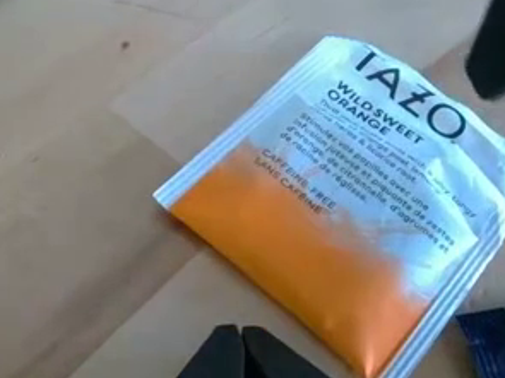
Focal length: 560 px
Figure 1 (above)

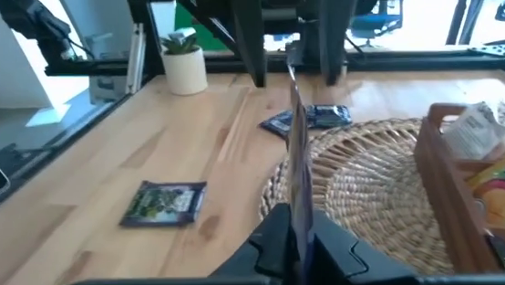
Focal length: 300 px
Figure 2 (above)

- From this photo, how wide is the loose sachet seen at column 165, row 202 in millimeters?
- about 78mm
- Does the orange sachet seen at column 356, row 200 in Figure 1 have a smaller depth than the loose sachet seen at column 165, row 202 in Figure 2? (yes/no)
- yes
